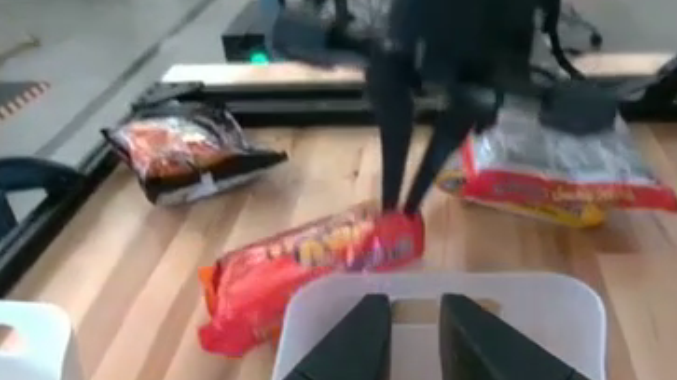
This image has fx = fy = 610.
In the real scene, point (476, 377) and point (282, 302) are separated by 25.9 cm, point to point.
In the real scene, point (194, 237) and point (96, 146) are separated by 17.3 cm, point to point.
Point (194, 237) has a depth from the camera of 46.8 cm.
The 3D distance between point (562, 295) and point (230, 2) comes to 444.6 cm.
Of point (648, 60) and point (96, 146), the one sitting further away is point (648, 60).
